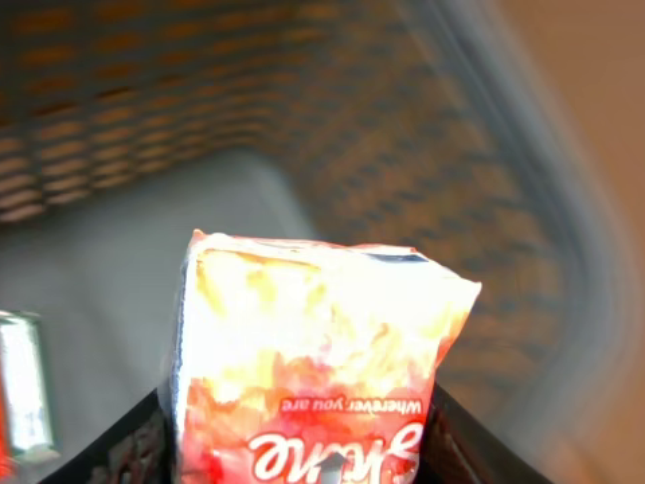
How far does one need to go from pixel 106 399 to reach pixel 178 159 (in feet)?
0.682

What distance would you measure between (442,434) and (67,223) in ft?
1.182

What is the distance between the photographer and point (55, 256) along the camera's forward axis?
0.335 meters

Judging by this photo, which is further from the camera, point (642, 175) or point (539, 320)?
point (642, 175)

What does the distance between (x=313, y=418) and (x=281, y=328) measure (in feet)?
0.049

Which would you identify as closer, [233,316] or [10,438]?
[233,316]

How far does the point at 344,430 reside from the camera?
2.65 inches

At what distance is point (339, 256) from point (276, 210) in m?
0.374

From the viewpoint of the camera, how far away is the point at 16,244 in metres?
0.325

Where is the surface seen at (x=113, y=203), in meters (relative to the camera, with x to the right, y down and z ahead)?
(-0.180, -0.033, 0.366)

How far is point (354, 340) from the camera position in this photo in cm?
6.7

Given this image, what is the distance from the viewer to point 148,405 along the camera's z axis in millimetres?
76

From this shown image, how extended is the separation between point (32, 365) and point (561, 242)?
14.77 inches

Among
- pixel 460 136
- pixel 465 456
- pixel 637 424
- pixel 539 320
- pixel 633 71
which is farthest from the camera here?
pixel 637 424

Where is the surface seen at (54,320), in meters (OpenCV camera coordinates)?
(-0.206, 0.060, 0.323)

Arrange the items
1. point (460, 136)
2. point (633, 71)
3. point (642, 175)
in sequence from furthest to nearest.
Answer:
point (642, 175)
point (633, 71)
point (460, 136)

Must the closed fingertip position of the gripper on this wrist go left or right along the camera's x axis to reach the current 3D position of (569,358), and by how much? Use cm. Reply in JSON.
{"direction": "right", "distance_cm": 15.2}

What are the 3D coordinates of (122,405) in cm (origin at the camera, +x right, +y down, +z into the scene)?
(-15.6, 12.7, 33.1)

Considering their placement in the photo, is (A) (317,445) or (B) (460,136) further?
(B) (460,136)

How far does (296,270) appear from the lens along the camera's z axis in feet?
0.214

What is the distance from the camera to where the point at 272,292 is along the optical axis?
65 millimetres

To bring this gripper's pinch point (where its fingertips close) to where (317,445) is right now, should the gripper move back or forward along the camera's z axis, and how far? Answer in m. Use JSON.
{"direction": "back", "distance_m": 0.028}

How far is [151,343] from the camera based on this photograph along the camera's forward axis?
0.351 m

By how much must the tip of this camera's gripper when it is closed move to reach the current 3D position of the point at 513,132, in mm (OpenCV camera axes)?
(136, -108, 207)

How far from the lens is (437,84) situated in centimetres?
31.4

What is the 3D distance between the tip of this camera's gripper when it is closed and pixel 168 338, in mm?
295

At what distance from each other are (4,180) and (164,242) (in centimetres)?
13.0
